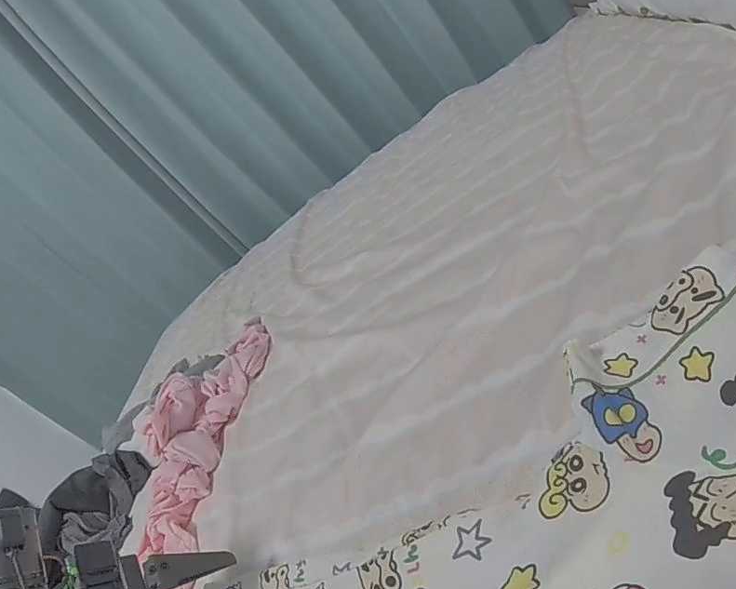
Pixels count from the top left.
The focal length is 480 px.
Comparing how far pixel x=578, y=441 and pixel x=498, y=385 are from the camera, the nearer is pixel x=578, y=441.
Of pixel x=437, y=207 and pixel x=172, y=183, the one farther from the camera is pixel x=172, y=183.
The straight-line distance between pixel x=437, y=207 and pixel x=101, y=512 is 30.2 inches.
